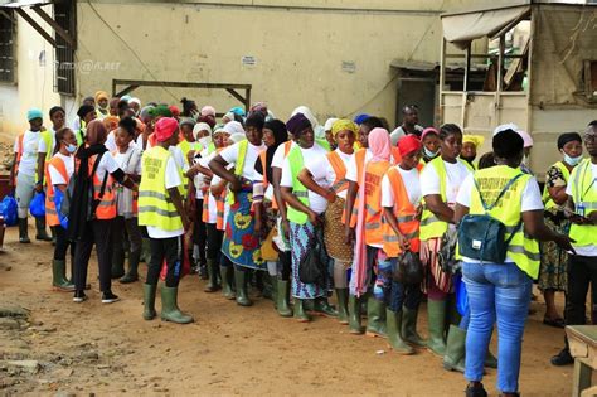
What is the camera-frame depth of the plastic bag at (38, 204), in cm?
1107.8
